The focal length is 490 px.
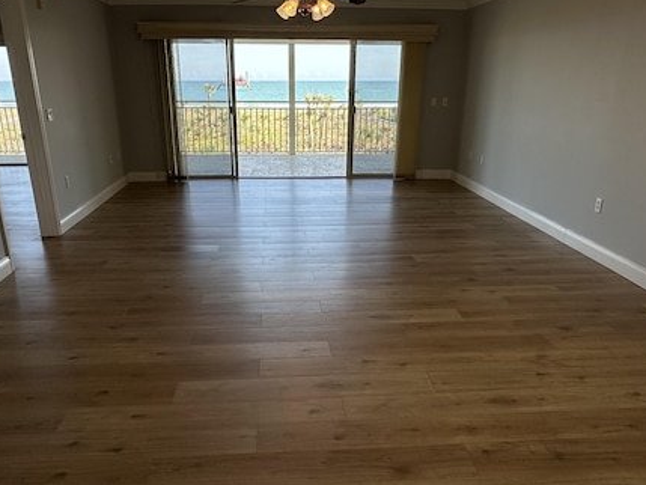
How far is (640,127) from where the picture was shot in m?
3.60

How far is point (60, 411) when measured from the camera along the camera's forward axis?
2.06 metres

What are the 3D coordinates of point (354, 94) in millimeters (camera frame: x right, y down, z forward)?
(432, -2071, 7063)

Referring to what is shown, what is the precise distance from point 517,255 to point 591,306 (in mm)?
1035

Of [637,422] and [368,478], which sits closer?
[368,478]

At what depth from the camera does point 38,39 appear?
4.35 meters

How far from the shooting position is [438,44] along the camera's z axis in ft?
22.3

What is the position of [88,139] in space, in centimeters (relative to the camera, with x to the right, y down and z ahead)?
(-263, -114, 547)

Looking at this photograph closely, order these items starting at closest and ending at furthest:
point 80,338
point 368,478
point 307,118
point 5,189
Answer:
point 368,478 < point 80,338 < point 5,189 < point 307,118

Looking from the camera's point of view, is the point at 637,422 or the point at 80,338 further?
the point at 80,338

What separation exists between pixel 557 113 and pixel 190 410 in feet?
13.8

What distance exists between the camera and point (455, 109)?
709 centimetres

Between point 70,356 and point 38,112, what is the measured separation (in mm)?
2708

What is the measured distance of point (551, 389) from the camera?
230 centimetres

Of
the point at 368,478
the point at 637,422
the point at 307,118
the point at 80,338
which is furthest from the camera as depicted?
the point at 307,118

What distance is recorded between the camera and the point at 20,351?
8.37 ft

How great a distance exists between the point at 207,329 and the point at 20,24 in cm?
316

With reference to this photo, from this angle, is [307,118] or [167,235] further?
[307,118]

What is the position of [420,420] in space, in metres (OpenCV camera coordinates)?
(0.41, 0.76, 2.06)

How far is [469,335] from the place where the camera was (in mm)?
2801

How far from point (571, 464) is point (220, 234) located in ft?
11.5

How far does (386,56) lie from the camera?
6964mm

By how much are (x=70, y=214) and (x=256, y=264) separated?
2.27 meters
